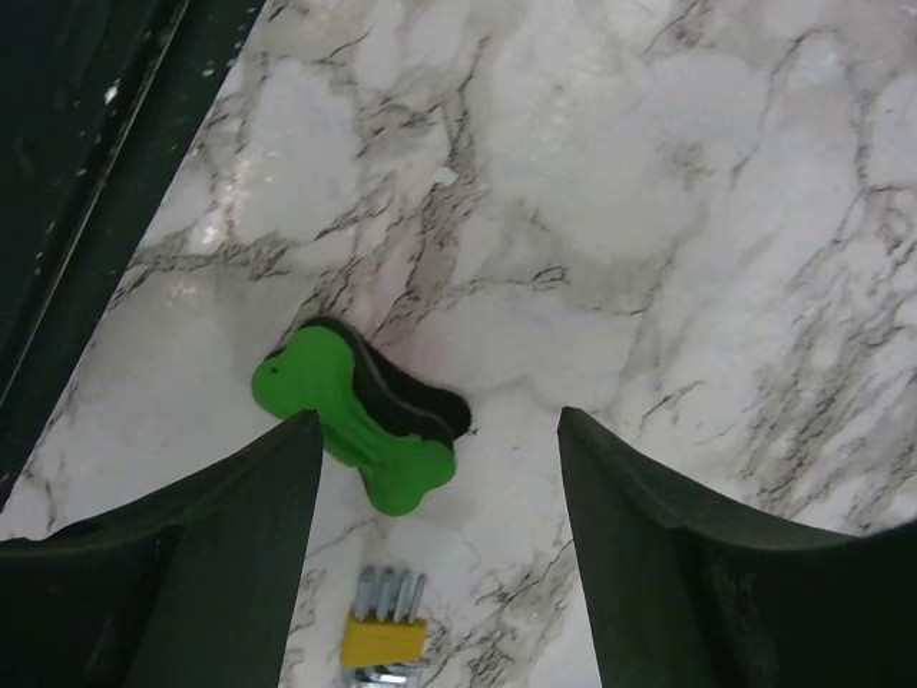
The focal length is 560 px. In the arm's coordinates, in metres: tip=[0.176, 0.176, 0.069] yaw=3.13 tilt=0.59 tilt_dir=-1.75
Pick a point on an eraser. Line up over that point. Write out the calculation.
Eraser: at (344, 409)
Going straight down, the gripper lands at: (426, 356)
Offset right in the image: about -0.028 m
Offset up in the image: about -0.009 m
Image right, in the arm's axes = (cos(yaw), sin(yaw)) = (cos(3.13), sin(3.13)) = (-1.000, 0.012)
Image up, in the arm's axes = (-sin(yaw), cos(yaw)) = (-0.012, -1.000)
Move = offset right * image right + offset up * image up = -0.028 * (-1.000, 0.012) + (-0.009) * (-0.012, -1.000) = (0.028, 0.009) m
New position = tip + move = (0.176, 0.176) + (0.028, 0.009) = (0.204, 0.185) m
Length of the move = sqrt(0.028^2 + 0.009^2) = 0.029 m
Lined up before the move (within 0.02 m)? 0.029 >= 0.02, so no
